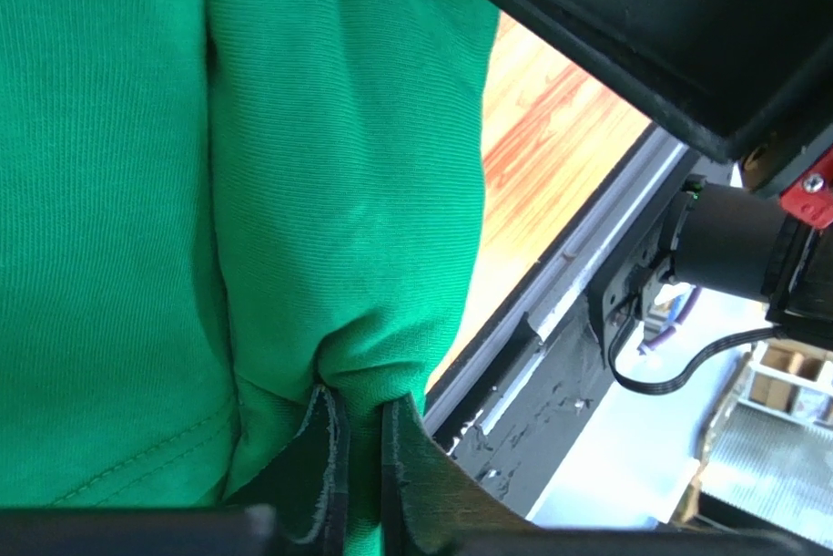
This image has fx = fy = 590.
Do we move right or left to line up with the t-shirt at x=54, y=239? left
